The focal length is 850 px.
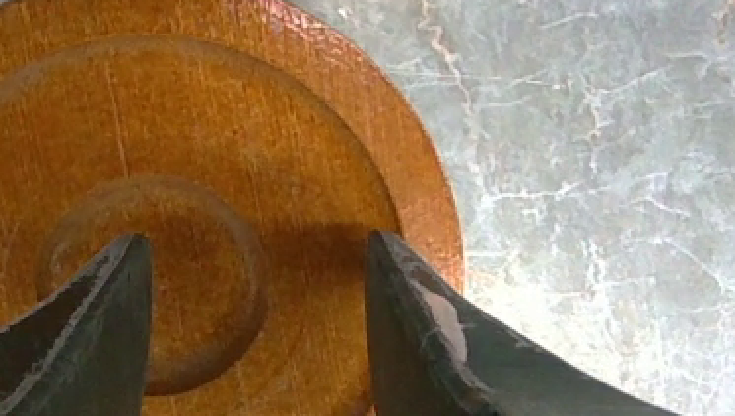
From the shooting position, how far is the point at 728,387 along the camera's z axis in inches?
7.19

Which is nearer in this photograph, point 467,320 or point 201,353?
point 467,320

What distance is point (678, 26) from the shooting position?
163 mm

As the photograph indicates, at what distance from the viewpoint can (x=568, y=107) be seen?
0.164 metres

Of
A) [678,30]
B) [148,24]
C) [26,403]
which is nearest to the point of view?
[26,403]

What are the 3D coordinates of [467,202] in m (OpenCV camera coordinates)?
(0.018, -0.001, 0.165)

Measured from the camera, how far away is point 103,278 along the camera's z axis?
4.50 inches

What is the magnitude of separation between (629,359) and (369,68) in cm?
8.0

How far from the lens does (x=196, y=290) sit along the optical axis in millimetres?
155

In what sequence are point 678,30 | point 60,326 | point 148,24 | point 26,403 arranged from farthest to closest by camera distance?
1. point 678,30
2. point 148,24
3. point 60,326
4. point 26,403

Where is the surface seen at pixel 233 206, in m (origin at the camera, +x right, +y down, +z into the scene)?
(-0.024, 0.000, 0.151)

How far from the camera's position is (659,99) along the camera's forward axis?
0.166 meters

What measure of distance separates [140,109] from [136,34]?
13 mm

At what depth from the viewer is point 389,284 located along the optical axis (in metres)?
0.120

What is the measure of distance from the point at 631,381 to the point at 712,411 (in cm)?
1.9

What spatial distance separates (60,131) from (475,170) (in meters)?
0.076

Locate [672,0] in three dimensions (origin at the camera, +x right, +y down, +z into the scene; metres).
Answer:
(0.056, -0.038, 0.162)

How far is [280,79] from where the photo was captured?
147 mm

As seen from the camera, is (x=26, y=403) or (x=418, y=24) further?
(x=418, y=24)

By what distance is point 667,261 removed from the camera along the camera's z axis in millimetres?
174

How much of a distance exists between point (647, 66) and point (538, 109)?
2.2 cm

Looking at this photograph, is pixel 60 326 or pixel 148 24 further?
pixel 148 24

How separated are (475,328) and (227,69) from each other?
6.7 cm
